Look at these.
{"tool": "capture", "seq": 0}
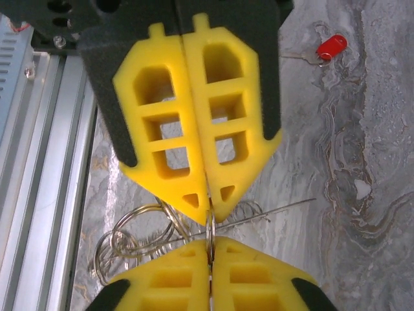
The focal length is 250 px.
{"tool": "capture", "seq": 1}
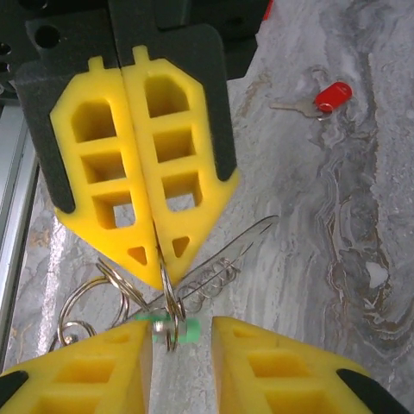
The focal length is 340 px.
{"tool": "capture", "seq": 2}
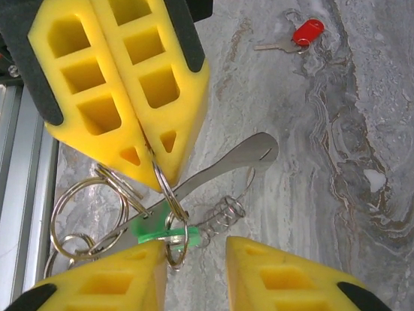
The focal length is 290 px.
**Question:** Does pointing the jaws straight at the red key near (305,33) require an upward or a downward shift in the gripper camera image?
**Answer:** up

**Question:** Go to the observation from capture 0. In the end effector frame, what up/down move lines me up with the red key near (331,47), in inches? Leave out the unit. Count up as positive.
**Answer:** 2.4

